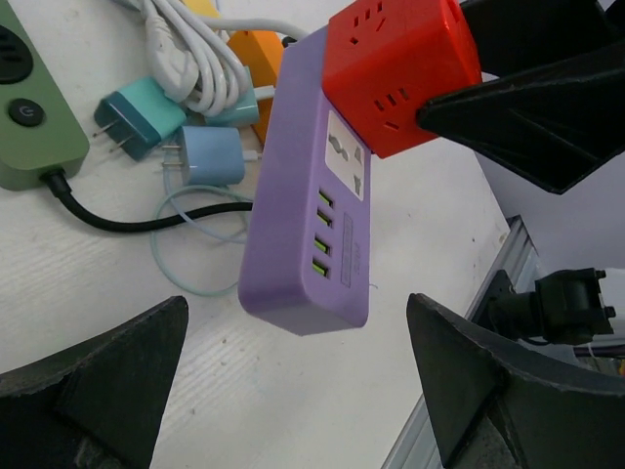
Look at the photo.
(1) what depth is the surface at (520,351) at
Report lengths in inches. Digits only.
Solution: 3.5
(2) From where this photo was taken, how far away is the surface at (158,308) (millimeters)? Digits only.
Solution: 126
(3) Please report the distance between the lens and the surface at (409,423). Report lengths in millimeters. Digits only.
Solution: 386
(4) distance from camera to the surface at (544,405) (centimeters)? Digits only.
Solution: 6.2
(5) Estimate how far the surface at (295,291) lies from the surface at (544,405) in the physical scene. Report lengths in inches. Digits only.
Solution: 3.3
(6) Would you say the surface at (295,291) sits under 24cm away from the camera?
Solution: yep
